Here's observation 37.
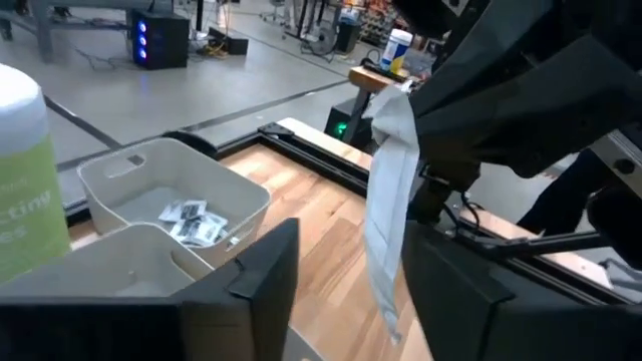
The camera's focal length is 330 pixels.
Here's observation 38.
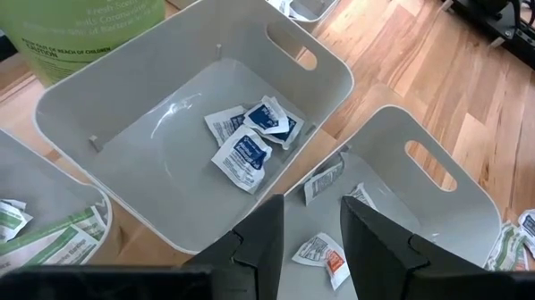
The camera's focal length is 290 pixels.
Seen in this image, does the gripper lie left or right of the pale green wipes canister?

right

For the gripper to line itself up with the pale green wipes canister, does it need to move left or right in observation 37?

left

